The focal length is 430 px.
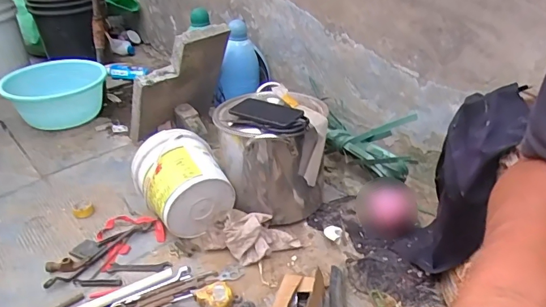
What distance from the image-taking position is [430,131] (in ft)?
3.521

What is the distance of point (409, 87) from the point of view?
108.8cm

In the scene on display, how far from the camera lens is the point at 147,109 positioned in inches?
47.92

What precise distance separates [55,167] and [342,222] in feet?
2.710

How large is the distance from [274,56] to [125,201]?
664mm

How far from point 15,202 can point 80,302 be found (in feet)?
1.289

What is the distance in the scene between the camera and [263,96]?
1062 mm

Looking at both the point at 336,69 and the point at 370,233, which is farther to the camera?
the point at 336,69

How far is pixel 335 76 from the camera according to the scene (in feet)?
4.166

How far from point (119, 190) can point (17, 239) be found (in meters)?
0.260

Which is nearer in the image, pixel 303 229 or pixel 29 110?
pixel 303 229

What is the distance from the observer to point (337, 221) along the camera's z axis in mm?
1048

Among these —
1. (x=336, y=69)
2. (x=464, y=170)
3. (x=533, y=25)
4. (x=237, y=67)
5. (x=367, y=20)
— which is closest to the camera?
(x=464, y=170)

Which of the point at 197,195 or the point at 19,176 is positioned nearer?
the point at 197,195

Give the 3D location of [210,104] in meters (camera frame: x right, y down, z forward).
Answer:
(-0.217, -0.171, 1.486)

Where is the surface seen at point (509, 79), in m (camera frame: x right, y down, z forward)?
(0.499, -0.157, 0.898)

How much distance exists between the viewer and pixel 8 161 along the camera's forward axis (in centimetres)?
121.1

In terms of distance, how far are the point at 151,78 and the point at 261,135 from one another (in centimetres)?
44.9

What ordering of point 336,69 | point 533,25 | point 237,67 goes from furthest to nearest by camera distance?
point 237,67 > point 336,69 > point 533,25

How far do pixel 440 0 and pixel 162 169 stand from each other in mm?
705

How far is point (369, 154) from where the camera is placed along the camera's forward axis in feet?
3.606

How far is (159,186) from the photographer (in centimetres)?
92.4

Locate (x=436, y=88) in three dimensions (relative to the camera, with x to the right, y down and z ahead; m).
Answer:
(0.395, -0.157, 1.028)
